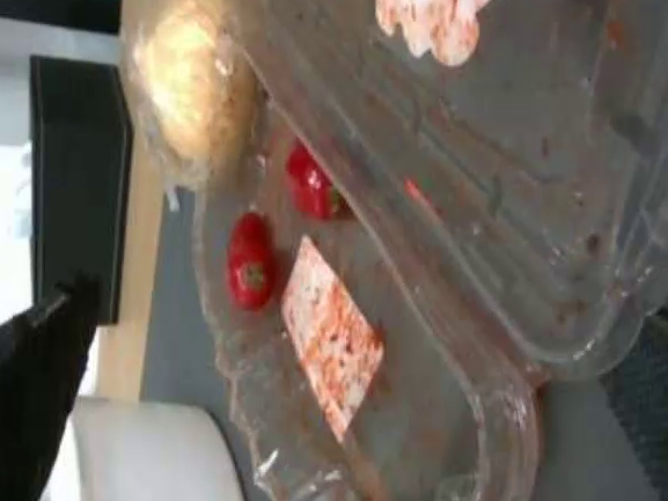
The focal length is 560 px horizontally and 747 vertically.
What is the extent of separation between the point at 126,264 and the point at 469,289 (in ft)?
1.689

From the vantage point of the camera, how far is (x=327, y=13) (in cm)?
23.0

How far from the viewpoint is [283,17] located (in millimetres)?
258

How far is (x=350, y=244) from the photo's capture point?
0.681ft

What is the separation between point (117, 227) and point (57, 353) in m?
0.537

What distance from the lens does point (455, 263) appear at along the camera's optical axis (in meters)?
0.163

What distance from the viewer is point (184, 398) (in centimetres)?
41.0

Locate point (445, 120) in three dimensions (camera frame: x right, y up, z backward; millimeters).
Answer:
(33, 29, -174)

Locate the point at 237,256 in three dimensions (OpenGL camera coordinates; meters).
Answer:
(-0.044, -0.002, -0.254)

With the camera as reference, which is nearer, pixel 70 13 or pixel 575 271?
pixel 575 271

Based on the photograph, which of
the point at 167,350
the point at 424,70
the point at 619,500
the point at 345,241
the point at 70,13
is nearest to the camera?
the point at 619,500

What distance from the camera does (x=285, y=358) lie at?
0.786 feet

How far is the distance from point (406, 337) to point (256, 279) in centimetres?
8.9

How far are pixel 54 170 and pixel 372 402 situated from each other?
465 mm

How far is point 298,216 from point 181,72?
3.69 inches

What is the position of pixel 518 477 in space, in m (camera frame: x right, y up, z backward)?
(0.048, -0.045, -0.150)

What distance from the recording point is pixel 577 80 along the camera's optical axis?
0.450ft

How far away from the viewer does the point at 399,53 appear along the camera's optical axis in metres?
0.190

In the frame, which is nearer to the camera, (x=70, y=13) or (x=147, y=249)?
(x=147, y=249)

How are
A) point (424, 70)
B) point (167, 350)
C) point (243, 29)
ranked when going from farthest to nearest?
point (167, 350)
point (243, 29)
point (424, 70)

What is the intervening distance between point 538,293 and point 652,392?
0.149ft

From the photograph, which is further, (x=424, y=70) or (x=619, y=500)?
(x=424, y=70)

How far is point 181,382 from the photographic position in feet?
1.358
